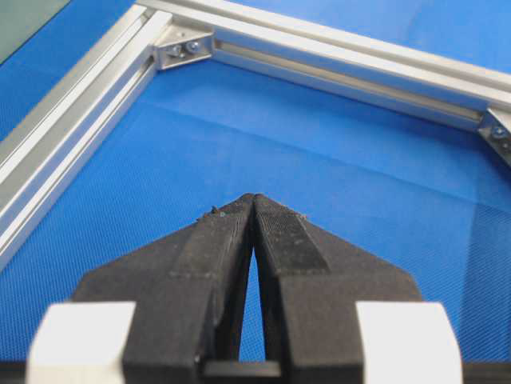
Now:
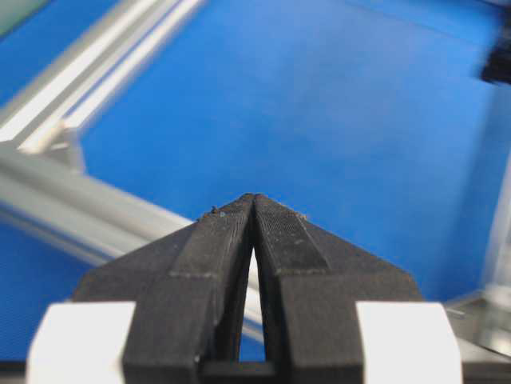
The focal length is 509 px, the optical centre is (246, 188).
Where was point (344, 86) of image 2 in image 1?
hidden
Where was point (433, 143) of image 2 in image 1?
hidden
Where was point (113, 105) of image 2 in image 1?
out of view
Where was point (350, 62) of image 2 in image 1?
hidden
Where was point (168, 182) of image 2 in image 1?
out of view
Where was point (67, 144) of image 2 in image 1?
out of view
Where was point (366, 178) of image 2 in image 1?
out of view
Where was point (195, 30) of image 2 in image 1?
[86, 196]
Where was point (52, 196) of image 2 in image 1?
out of view
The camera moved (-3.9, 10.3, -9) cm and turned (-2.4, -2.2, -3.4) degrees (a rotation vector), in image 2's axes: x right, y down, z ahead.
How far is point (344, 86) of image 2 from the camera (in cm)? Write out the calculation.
Match in image 1: hidden, so can't triangulate
Estimated depth: about 34.3 cm
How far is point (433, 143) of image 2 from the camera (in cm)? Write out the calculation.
Match in image 1: hidden, so can't triangulate
Estimated depth: about 31.7 cm
